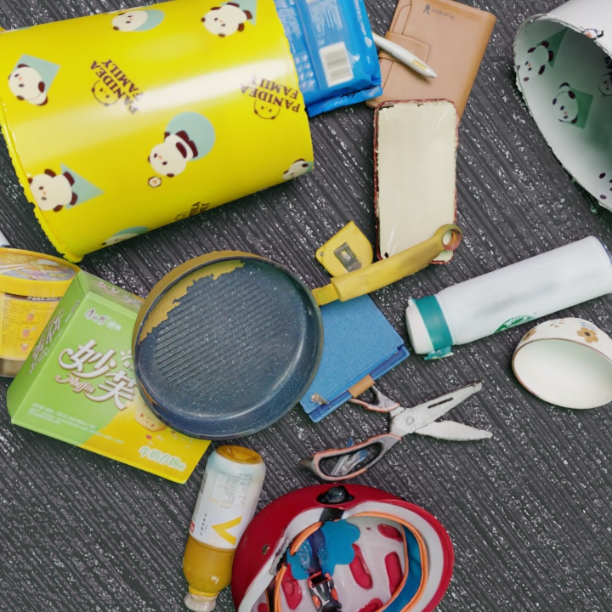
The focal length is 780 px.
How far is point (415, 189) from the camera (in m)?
0.77
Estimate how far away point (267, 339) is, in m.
0.75
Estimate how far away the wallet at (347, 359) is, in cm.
86.5
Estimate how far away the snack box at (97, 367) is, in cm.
82.7
